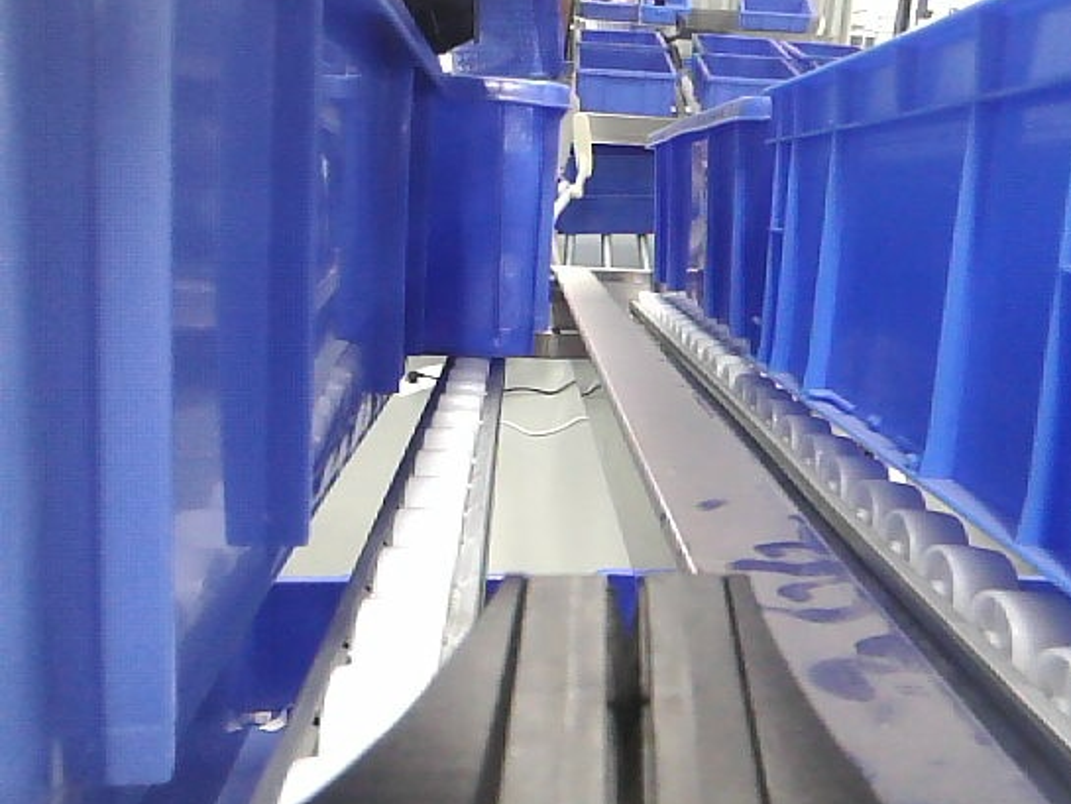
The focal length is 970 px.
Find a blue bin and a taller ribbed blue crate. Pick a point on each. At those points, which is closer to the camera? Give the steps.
Blue bin: at (486, 132), depth ≈ 58.8 cm
Taller ribbed blue crate: at (1014, 256), depth ≈ 28.9 cm
Depths: 28.9 < 58.8
Closer: taller ribbed blue crate
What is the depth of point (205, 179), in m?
0.18
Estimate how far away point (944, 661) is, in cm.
25.6
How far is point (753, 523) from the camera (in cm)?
34.3
